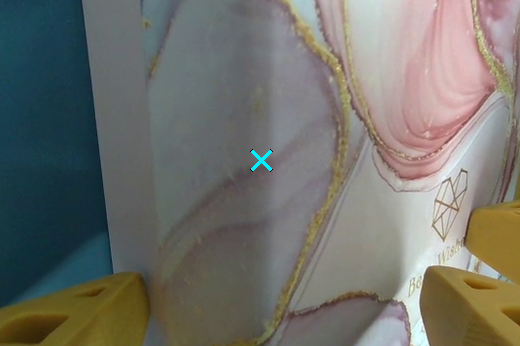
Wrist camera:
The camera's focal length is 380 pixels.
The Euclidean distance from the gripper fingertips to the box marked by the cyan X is 53 mm.
